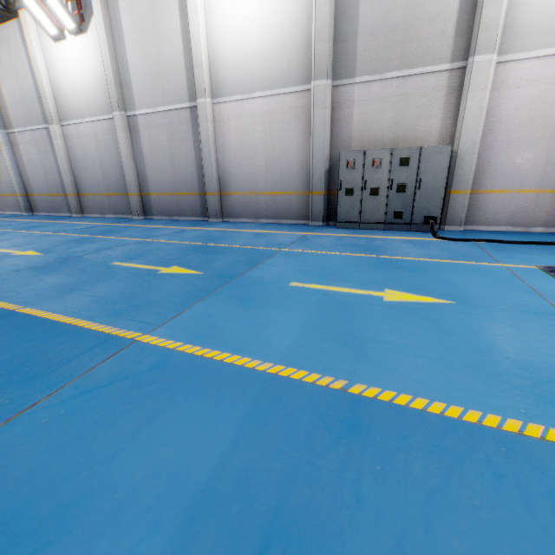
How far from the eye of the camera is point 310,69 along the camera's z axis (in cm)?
813

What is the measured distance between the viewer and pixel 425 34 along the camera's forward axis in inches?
274

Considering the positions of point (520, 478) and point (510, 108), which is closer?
point (520, 478)

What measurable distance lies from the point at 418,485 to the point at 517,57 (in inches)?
371

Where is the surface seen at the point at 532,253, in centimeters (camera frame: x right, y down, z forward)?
(493, -46, 536)

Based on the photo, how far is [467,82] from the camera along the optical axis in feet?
22.3

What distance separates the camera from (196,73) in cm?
917

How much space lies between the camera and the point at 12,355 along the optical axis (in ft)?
8.23

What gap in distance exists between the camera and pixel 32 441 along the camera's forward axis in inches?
64.9

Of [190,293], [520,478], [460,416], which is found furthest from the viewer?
[190,293]

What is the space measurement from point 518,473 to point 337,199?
7.75 metres

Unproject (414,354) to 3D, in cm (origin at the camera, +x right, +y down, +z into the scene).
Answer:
(118, 66, 238)

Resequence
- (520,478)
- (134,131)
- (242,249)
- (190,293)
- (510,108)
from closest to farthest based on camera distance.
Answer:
(520,478)
(190,293)
(242,249)
(510,108)
(134,131)

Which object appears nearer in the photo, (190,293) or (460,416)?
(460,416)

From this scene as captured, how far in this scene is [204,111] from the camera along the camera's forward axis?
9484 mm

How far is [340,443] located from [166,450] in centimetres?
99

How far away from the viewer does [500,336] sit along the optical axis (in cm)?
261

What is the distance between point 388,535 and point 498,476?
0.69 metres

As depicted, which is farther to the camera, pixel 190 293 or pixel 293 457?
pixel 190 293

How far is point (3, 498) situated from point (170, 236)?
7237 mm

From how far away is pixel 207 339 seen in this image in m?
2.68

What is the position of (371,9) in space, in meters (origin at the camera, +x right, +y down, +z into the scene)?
(2.44, -6.94, 7.20)

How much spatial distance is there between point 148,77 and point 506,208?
1239 cm
